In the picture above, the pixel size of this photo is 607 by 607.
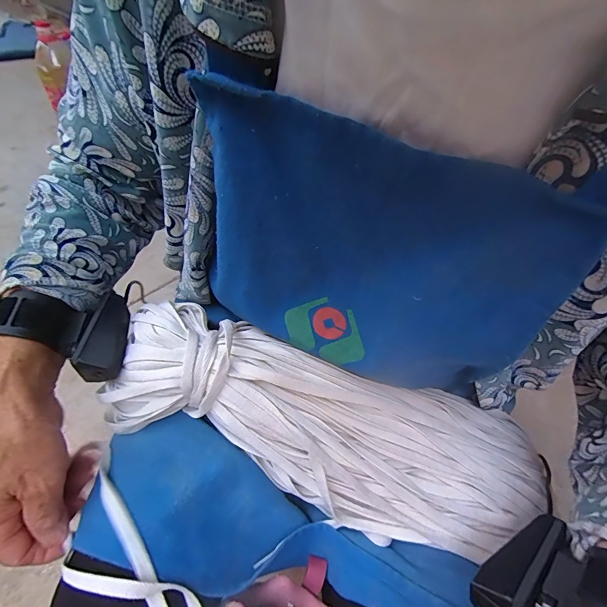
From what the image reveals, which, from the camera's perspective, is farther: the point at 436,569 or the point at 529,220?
the point at 436,569

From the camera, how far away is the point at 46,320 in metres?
0.260

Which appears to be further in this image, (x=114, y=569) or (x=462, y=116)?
(x=114, y=569)

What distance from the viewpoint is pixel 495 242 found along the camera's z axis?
177 millimetres

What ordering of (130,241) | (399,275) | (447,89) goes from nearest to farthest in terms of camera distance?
(447,89)
(399,275)
(130,241)

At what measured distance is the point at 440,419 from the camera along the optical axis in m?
0.284

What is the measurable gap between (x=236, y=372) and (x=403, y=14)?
22.6 centimetres

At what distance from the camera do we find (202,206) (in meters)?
0.240

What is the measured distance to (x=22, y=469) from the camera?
0.743 ft

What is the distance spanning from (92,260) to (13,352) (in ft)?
0.299

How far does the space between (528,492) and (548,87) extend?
0.277 m

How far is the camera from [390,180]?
18.7 centimetres

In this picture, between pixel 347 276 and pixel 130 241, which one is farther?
pixel 130 241

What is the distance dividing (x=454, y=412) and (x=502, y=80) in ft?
0.790

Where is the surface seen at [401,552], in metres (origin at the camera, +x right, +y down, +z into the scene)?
(0.071, 0.181, 0.254)

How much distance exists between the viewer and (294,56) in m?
0.162

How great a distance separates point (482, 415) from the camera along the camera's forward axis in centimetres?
30.8

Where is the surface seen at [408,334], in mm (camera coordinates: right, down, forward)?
(70, 21, 231)

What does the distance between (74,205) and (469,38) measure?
286mm

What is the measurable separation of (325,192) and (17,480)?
26.7cm

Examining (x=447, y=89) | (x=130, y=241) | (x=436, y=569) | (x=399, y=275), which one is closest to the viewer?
(x=447, y=89)

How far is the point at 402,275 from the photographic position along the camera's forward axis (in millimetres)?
213

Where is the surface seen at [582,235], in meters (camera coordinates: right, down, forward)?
(0.123, -0.030, 0.154)
